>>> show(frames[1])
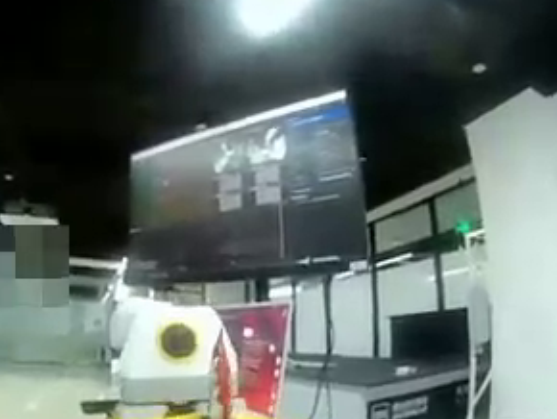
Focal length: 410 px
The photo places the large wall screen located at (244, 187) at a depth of 85 centimetres.
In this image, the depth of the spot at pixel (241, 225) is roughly 84 centimetres.
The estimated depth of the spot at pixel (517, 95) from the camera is 258 centimetres.
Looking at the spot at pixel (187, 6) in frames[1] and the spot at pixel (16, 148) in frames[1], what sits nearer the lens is the spot at pixel (187, 6) in frames[1].
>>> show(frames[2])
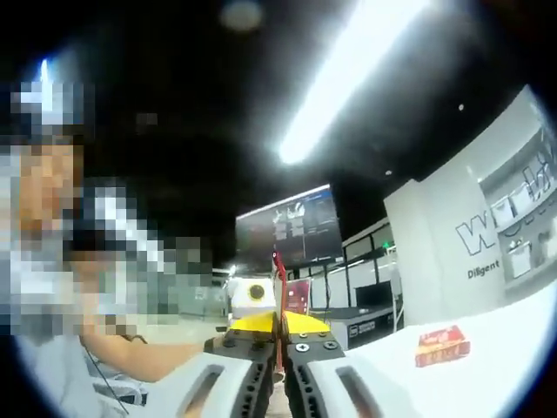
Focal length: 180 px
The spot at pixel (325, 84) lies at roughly 117 centimetres from the camera.
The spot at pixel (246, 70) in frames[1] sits 255 centimetres from the camera.
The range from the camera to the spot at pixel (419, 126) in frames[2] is 154 centimetres.
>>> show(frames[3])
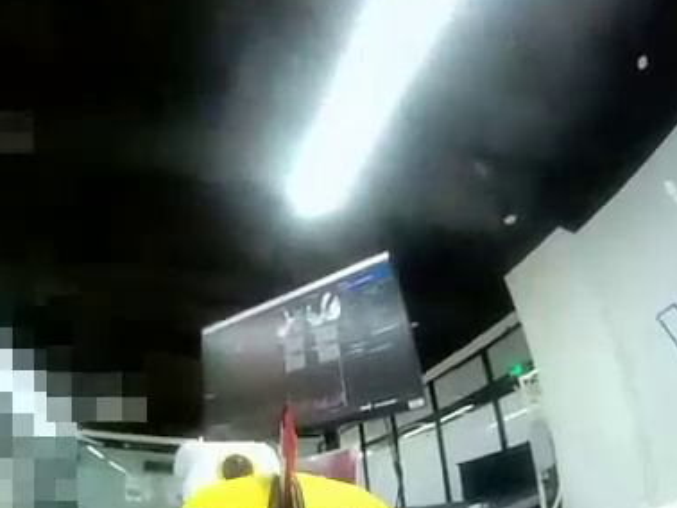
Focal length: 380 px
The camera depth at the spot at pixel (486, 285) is 331 centimetres.
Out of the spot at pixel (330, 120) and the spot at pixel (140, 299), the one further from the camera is the spot at pixel (140, 299).
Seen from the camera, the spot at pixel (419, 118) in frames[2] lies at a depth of 144 centimetres.
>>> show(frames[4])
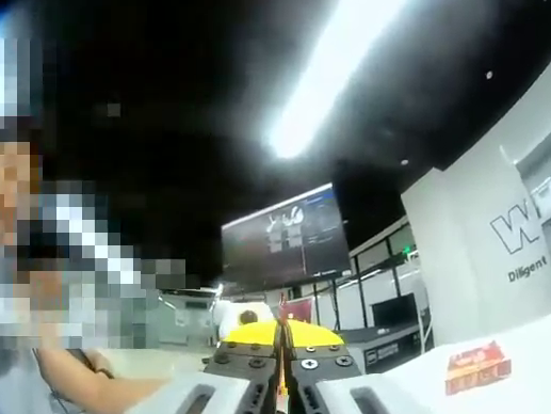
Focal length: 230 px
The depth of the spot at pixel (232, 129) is 213 centimetres.
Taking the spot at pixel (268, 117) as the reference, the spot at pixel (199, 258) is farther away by 243 centimetres.
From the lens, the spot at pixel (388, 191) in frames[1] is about 432 centimetres away.
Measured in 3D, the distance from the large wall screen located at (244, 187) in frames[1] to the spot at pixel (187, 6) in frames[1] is 165 centimetres.
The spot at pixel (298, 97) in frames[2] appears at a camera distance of 151 centimetres.
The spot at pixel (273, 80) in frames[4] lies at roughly 170 centimetres from the camera.
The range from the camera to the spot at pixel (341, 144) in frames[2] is 204 centimetres.
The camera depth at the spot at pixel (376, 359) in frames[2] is 49 centimetres.
